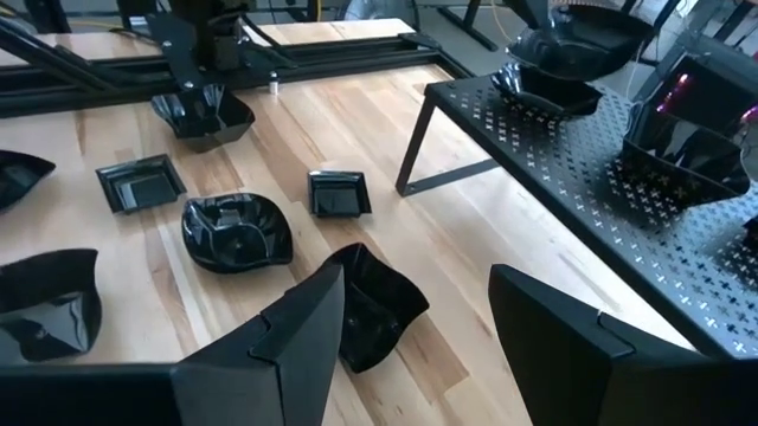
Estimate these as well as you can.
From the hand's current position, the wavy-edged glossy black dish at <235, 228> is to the left.
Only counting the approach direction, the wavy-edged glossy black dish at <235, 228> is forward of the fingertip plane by twenty-three centimetres.
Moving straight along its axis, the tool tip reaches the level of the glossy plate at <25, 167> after twenty-four centimetres.
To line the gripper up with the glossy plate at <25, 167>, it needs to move thirty-three centimetres left.
